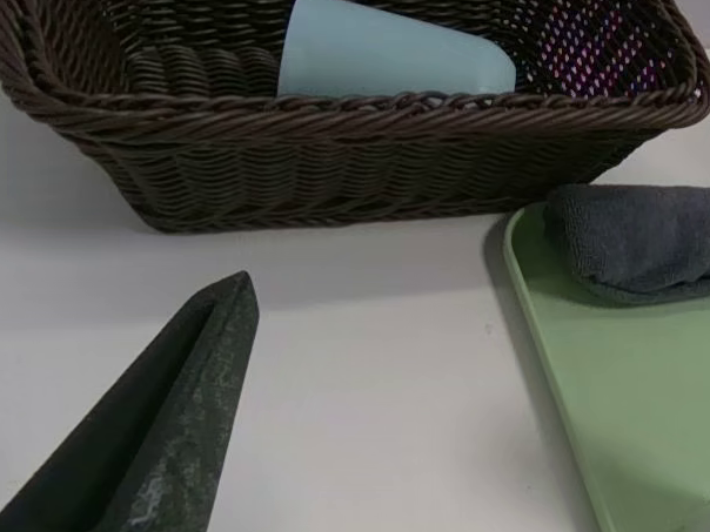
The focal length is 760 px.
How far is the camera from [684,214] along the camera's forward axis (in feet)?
1.136

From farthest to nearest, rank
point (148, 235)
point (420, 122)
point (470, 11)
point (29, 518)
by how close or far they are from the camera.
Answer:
point (470, 11) > point (148, 235) > point (420, 122) > point (29, 518)

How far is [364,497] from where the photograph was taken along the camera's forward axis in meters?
0.297

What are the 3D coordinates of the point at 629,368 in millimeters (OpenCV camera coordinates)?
(131, 49, 345)

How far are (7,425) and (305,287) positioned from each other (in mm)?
134

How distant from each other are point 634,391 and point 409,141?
0.154 m

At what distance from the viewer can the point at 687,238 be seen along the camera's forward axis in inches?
13.58

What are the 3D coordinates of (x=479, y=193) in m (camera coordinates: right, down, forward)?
(0.064, -0.037, 0.384)

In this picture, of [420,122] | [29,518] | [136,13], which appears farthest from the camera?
[136,13]

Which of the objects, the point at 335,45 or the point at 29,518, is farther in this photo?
the point at 335,45

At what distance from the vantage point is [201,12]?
449 mm

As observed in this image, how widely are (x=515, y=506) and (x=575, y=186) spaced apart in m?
0.160

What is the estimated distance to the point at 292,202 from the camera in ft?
1.209

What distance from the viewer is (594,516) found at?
29.8 cm

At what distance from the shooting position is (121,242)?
0.375 meters

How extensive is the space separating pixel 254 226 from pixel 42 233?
0.094 meters

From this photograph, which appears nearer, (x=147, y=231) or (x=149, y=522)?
(x=149, y=522)

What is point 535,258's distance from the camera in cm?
38.5

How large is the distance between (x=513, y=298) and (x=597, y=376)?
0.058 metres

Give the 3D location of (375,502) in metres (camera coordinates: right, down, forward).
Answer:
(0.009, 0.094, 0.297)

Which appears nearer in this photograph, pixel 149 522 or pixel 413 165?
pixel 149 522

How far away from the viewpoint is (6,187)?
0.392 meters

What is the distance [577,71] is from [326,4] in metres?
0.157
